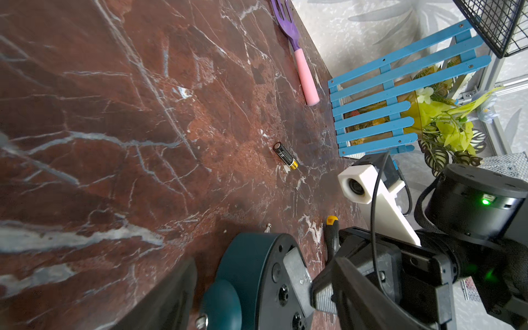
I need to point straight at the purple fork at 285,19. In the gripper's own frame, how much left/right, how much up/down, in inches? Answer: right: 1.7, then up: 6.2
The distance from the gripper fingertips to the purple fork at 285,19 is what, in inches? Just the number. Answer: 15.8
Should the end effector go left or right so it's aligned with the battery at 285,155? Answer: right
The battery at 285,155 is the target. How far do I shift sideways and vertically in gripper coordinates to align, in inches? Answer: right: 1.2, then down: 0.8
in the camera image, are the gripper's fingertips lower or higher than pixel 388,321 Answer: higher
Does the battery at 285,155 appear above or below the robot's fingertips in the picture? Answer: above
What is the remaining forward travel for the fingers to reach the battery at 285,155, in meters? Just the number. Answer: 0.178
